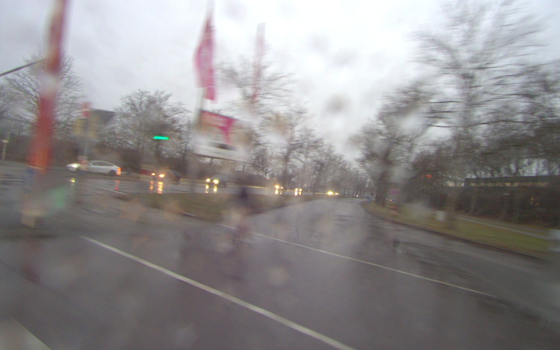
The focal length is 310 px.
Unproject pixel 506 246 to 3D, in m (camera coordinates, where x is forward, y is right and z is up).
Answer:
(14.54, 10.74, -3.27)

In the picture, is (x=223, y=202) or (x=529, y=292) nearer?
(x=529, y=292)

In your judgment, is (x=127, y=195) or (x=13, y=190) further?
(x=127, y=195)

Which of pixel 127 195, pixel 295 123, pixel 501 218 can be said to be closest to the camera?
pixel 127 195

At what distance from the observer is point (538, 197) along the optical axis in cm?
3889

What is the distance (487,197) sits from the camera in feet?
184

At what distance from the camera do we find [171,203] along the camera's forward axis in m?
13.5

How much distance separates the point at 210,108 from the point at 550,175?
46715 millimetres

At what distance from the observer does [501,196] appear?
54.1 m

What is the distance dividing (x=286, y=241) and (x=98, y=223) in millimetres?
4921

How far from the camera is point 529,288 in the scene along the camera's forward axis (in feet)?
21.9

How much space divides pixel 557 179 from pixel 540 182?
9516mm

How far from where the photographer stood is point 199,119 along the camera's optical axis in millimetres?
15608

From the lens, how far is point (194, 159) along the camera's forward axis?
15.5 metres

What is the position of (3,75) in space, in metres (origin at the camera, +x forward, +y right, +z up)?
(24.34, -21.38, 7.36)

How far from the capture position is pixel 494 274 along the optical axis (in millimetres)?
7680

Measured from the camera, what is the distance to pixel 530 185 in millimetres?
42874

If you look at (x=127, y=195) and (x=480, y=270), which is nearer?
(x=480, y=270)

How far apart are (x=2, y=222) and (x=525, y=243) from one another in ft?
73.4

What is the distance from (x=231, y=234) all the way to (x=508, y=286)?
6.53 m

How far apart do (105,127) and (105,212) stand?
3258mm

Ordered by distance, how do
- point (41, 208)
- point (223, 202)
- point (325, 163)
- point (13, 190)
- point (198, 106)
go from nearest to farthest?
1. point (13, 190)
2. point (41, 208)
3. point (198, 106)
4. point (223, 202)
5. point (325, 163)

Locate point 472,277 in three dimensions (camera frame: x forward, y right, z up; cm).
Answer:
(724, 453, -232)
